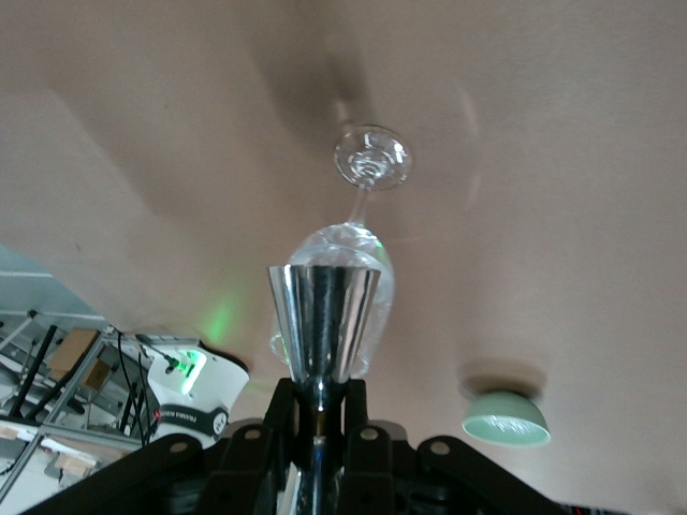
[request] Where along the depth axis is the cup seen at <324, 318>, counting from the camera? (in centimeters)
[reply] 13.6cm
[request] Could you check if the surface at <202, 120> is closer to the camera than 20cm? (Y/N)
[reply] N
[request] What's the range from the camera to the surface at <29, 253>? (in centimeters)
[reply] 65.9cm
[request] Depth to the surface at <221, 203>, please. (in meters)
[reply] 0.463m
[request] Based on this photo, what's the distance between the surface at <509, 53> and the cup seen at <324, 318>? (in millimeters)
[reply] 243mm
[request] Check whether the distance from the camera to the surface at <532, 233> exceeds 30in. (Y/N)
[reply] N
